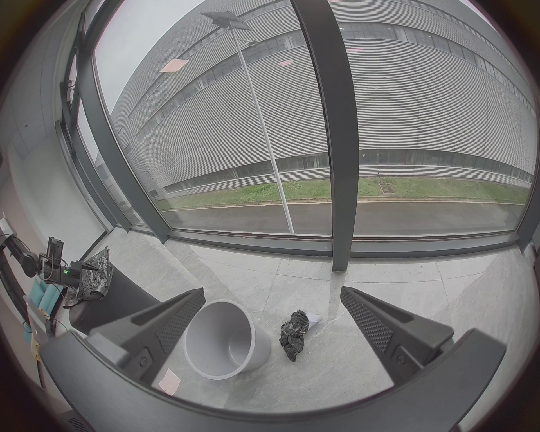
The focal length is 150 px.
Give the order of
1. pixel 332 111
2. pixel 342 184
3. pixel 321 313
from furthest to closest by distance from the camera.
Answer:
pixel 321 313, pixel 342 184, pixel 332 111

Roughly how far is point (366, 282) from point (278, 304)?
0.394 meters

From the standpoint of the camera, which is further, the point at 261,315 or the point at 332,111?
the point at 261,315

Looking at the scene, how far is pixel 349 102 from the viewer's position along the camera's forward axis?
8.92 inches

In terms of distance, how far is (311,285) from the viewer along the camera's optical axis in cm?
60.1

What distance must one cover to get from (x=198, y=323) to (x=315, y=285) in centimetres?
49.0

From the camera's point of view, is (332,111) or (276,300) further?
(276,300)

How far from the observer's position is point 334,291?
1.785 feet

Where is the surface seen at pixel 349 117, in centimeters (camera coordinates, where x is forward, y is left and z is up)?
(24.7, -17.1, 21.0)

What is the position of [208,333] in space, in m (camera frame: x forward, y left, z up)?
(0.398, 0.213, -0.408)

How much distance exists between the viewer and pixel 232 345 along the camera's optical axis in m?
0.464

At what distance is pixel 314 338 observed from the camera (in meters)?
0.422

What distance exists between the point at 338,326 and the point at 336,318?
0.034 m

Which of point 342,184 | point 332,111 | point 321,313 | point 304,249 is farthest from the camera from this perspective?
point 304,249

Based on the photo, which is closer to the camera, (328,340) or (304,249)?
(328,340)

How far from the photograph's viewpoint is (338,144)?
0.973ft

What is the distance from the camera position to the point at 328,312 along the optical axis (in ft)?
1.596

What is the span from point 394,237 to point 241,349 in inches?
32.72

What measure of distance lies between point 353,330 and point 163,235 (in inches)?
59.25

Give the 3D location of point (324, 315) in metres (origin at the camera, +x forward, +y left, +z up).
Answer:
(0.481, -0.215, -0.391)

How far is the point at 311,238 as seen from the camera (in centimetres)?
74.0

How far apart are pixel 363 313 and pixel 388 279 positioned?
2.186ft

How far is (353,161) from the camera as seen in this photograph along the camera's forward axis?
1.013ft
